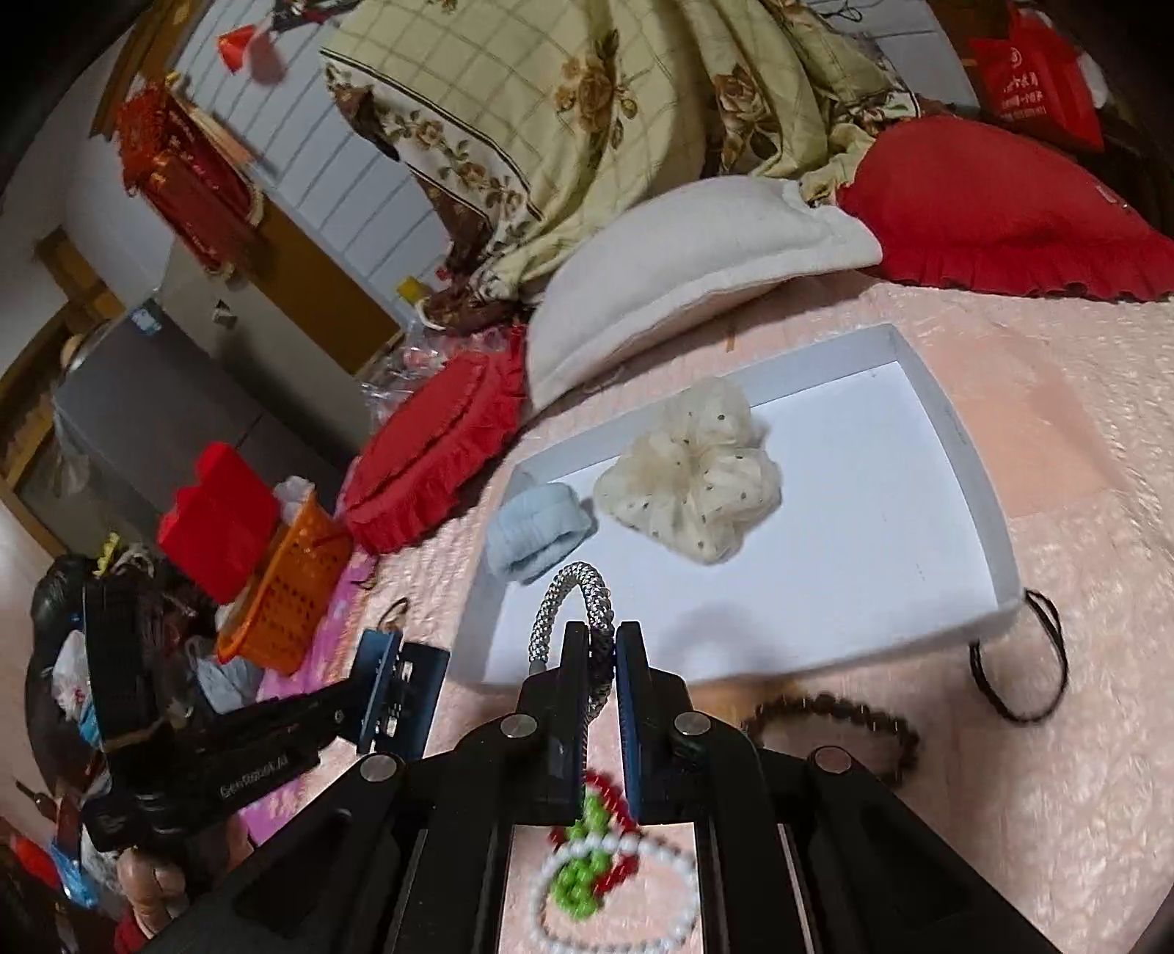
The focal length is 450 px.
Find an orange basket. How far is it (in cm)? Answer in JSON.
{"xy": [291, 597], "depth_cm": 58.1}
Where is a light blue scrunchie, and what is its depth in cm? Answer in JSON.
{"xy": [536, 531], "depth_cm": 32.8}
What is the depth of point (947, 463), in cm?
19.2
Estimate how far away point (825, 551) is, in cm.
21.6
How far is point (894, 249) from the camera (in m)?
0.283
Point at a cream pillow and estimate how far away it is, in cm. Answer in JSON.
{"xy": [706, 246], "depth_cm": 33.4}
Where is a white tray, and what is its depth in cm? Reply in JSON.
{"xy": [882, 551], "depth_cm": 19.5}
